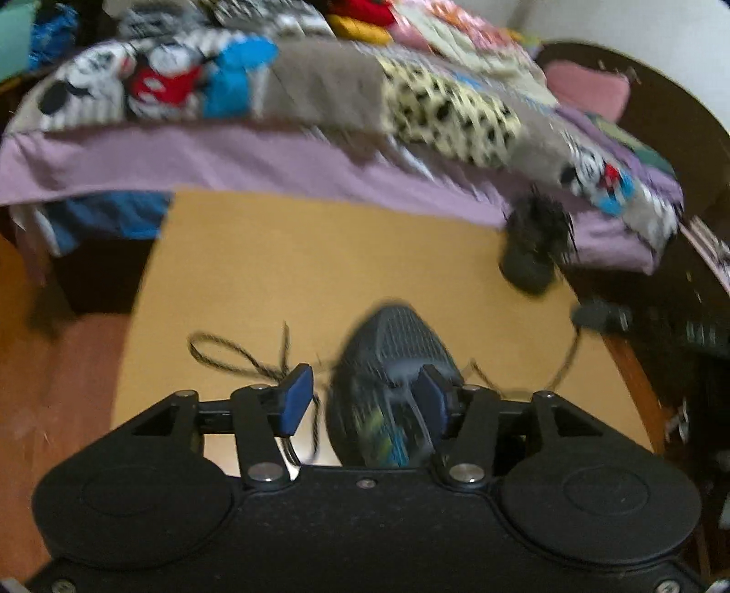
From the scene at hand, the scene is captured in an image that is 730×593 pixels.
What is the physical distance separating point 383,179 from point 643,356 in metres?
1.189

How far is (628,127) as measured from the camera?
110.0 centimetres

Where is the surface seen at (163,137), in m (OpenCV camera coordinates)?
(-0.295, -0.228, 0.391)

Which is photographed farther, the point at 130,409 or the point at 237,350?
the point at 237,350

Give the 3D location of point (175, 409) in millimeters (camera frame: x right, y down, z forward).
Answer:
(-53, 32, 81)

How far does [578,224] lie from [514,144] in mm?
357

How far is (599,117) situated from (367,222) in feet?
4.392

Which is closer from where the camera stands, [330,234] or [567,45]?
[330,234]

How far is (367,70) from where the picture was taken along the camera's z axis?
0.439 m

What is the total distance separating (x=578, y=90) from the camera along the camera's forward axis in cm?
127.0

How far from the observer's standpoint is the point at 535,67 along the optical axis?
4.105ft

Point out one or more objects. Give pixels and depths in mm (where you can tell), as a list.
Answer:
- table (297, 264): 376 mm
- loose lace (227, 356)

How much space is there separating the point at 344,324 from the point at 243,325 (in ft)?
0.327

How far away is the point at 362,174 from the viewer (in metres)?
0.532

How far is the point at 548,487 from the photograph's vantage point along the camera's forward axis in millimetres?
48

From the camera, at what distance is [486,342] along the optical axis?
1.252ft

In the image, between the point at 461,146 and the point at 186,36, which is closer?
the point at 186,36

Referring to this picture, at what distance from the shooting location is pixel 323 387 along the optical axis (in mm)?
286
